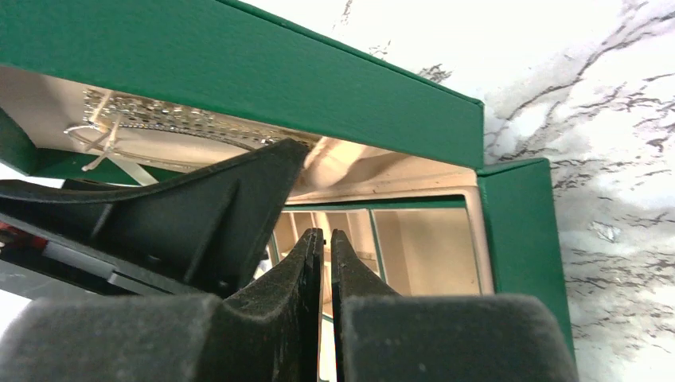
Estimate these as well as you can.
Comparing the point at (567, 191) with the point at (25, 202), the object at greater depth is the point at (567, 191).
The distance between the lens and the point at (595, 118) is 15.3 centimetres.
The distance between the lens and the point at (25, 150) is 20.2 centimetres.
